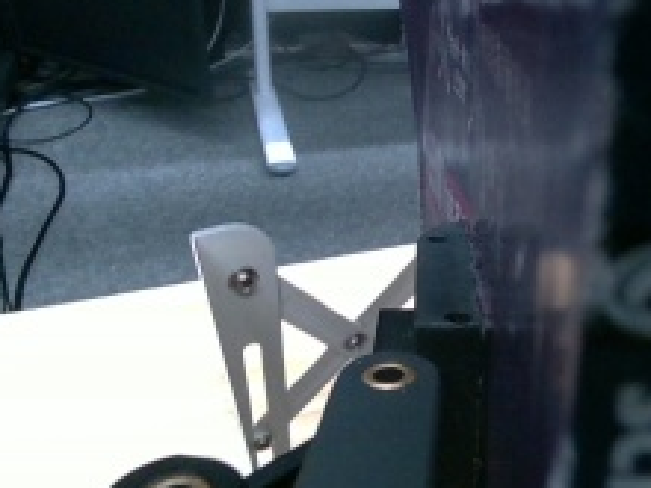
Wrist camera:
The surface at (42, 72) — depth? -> Around 190cm.
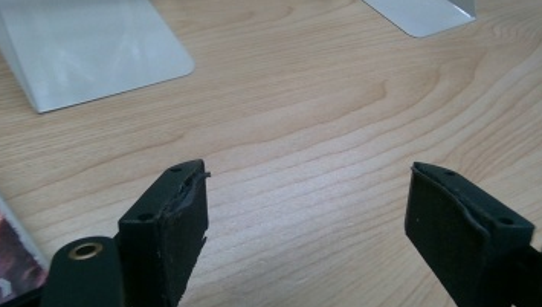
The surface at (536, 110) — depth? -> Around 22cm.
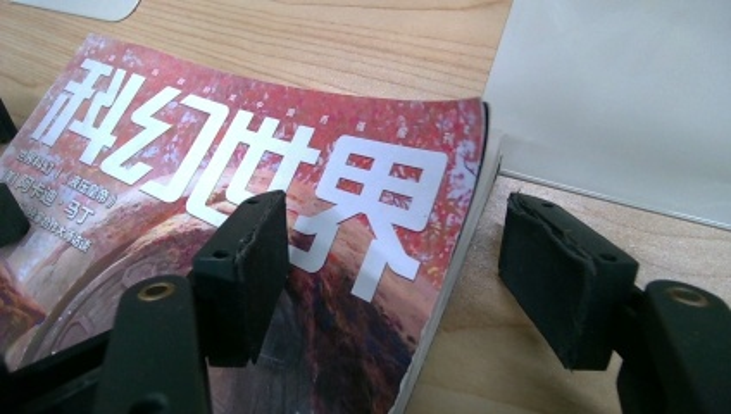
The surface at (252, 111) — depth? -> Around 13cm.
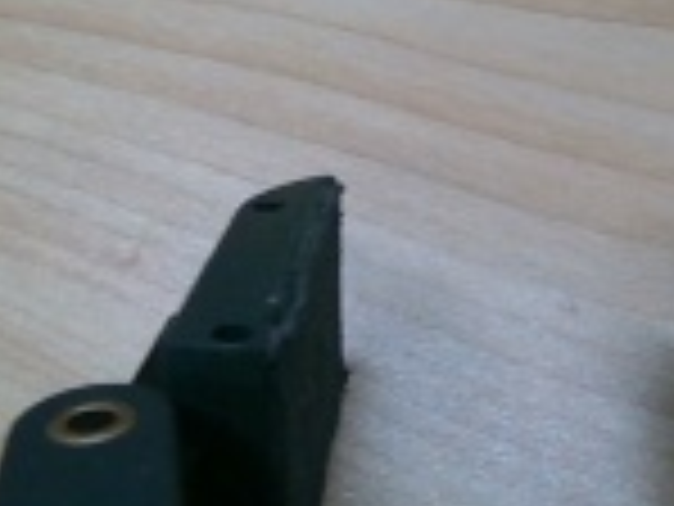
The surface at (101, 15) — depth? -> Around 15cm.
